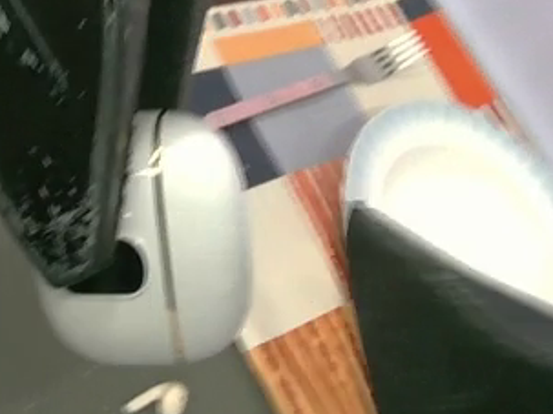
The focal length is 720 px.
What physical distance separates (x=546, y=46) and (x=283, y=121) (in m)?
0.271

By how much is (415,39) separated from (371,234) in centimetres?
51.1

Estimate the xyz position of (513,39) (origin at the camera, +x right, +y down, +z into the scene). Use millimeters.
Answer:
(211, -151, 660)

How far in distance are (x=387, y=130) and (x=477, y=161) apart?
0.084 meters

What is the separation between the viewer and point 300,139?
51.5cm

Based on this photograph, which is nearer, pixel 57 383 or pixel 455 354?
pixel 455 354

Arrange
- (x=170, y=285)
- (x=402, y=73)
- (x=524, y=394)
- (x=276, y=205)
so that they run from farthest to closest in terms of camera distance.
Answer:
(x=402, y=73) → (x=276, y=205) → (x=170, y=285) → (x=524, y=394)

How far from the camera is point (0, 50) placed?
120 millimetres

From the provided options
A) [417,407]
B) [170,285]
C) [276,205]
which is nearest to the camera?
[417,407]

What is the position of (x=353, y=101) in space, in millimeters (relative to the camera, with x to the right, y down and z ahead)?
(58, -81, 556)

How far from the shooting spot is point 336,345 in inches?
17.97

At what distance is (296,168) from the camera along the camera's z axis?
19.73 inches

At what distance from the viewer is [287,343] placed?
43.9 centimetres

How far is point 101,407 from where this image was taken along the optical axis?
1.230 ft

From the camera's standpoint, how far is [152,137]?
0.134 m

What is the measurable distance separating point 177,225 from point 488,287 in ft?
0.180

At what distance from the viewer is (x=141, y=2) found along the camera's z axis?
0.114 meters

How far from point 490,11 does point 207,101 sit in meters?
0.318

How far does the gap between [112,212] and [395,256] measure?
50 millimetres

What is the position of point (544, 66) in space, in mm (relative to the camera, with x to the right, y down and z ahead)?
(232, -123, 647)

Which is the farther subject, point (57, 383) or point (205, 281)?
point (57, 383)

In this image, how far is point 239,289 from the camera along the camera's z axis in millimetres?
144

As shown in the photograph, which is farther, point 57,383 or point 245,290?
point 57,383
